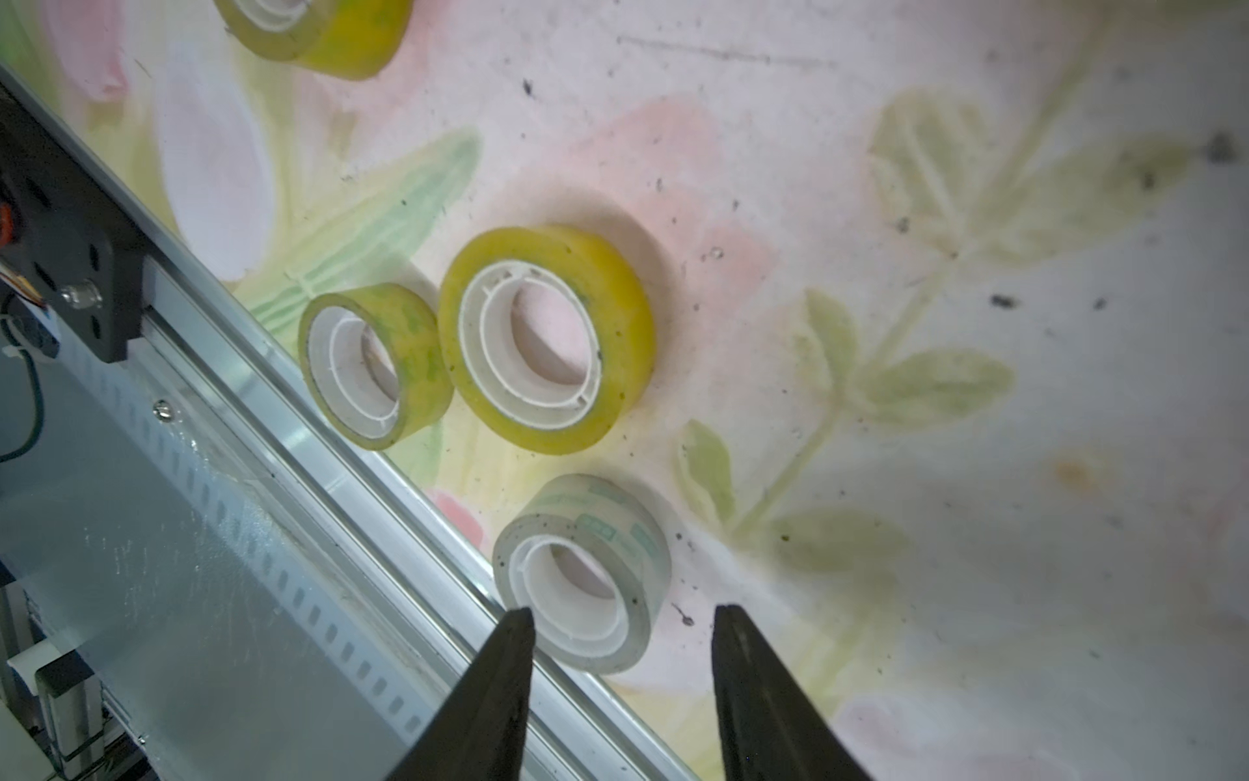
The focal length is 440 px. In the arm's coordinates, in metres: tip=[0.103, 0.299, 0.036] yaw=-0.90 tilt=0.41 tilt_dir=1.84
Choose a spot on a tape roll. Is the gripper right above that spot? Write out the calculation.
Tape roll: at (605, 541)
Where the gripper would land: (637, 597)
Offset right in the picture: about -0.008 m
Offset up in the picture: about 0.012 m
Picture right, in the arm's axes = (cos(yaw), sin(yaw)) = (cos(-0.90), sin(-0.90)) = (0.622, -0.783)
Picture up, in the arm's axes = (-sin(yaw), cos(yaw)) = (0.783, 0.622)
Move = offset right * picture right + offset up * picture up = -0.008 * (0.622, -0.783) + 0.012 * (0.783, 0.622) = (0.004, 0.014) m
Target = tip + move = (0.103, 0.299) + (0.004, 0.014) = (0.107, 0.313) m
Length of the move = sqrt(0.004^2 + 0.014^2) = 0.015 m
Lined up (within 0.02 m)? 0.015 < 0.02, so yes
